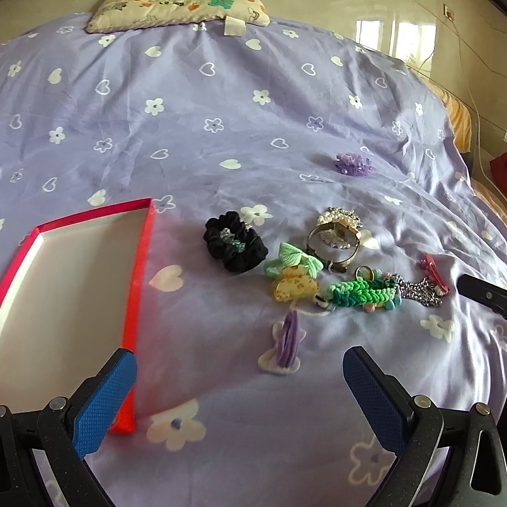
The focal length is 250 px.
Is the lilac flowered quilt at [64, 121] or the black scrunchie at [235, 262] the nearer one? Looks like the black scrunchie.
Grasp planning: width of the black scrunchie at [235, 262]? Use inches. Close to 2.2 in.
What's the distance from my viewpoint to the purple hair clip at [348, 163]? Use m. Approximately 0.412 m.
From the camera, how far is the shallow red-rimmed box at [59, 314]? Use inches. The camera is 8.6 in from the shallow red-rimmed box at [59, 314].
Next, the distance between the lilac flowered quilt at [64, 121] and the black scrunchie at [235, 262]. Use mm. approx 539 mm
